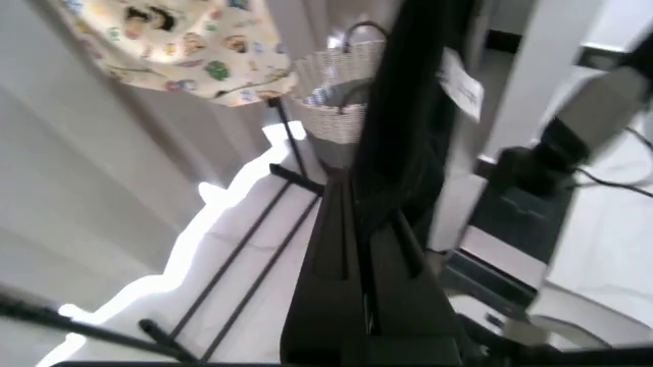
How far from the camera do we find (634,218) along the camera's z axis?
3.433ft

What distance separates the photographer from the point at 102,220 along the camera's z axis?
40.57 inches

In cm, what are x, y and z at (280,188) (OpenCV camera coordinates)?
(-17.6, 0.5, 132.4)

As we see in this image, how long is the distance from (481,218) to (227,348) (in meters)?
0.83

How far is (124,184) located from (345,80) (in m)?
0.80

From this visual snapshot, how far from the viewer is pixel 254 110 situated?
1350mm

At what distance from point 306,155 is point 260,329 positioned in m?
0.61

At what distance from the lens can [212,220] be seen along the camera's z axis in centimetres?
127.4

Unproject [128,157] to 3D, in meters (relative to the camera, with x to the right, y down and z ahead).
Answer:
(-0.607, -0.092, 1.020)

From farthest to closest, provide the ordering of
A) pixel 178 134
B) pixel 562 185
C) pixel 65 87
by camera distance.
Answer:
pixel 178 134
pixel 65 87
pixel 562 185

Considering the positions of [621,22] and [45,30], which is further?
[621,22]

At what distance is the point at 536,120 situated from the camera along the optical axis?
0.94m

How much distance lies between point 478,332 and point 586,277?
717 millimetres

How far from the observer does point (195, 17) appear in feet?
1.92

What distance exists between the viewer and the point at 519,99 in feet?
3.04

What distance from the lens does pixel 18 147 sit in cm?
78.8

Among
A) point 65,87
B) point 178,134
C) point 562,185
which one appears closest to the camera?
point 562,185

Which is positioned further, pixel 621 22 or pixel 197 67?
pixel 621 22

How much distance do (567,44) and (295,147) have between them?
77.2 cm

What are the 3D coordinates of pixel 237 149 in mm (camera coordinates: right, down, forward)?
(-365, -158, 1394)

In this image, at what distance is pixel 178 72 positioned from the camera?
667 millimetres

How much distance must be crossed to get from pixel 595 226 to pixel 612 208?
0.322 feet
